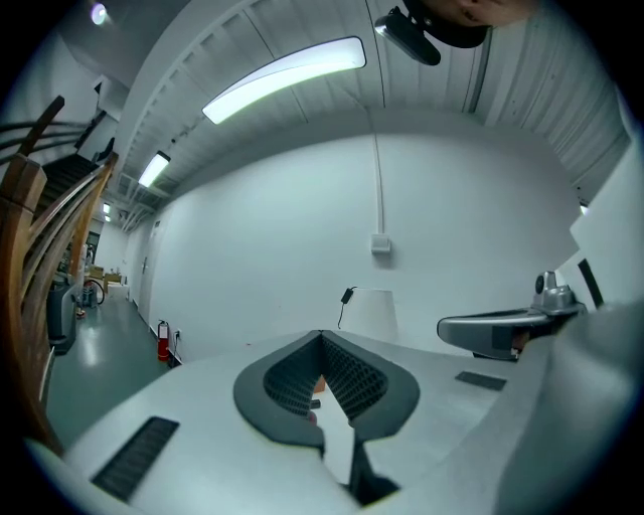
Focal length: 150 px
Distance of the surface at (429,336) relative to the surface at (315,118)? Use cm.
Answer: 178.2 centimeters
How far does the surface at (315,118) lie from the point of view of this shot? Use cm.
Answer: 108.3 centimeters
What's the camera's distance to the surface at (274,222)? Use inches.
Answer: 37.1 inches
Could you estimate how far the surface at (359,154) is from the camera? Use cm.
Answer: 86.8 centimeters
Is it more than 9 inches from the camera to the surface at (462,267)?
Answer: yep
